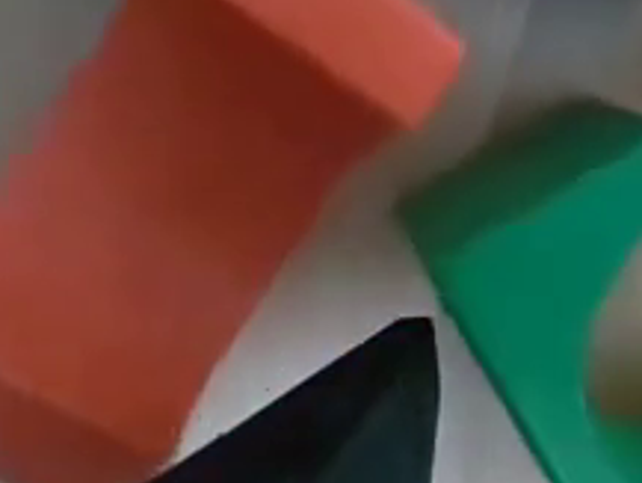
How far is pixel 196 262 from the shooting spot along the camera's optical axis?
0.348 feet

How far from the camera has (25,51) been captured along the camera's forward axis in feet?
0.389

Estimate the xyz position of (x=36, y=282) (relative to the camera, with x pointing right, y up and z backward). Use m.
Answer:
(-0.026, -0.004, -0.100)

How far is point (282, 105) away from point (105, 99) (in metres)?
0.017

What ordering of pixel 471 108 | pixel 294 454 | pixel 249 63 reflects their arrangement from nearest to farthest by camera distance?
1. pixel 294 454
2. pixel 249 63
3. pixel 471 108

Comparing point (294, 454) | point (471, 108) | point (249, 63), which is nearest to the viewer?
point (294, 454)

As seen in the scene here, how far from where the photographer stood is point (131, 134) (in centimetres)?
10.3

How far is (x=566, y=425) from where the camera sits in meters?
0.104

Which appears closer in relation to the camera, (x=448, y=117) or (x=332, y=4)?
(x=332, y=4)

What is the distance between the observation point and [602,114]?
117 mm

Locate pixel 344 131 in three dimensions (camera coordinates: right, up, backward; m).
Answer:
(0.003, 0.011, -0.100)

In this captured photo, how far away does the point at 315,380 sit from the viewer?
3.55 inches

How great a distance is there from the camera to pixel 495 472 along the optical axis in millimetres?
136

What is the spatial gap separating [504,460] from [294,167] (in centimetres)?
5.8

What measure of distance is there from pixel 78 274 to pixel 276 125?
2.4 centimetres

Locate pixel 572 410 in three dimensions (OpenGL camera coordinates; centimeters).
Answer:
(2.8, -1.9, -10.3)

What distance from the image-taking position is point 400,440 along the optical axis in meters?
0.091

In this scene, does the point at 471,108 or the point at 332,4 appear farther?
the point at 471,108

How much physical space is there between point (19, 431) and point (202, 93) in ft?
0.120

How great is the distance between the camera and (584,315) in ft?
0.335

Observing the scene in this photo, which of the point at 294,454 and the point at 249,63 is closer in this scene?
the point at 294,454

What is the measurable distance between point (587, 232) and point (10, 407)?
5.9cm
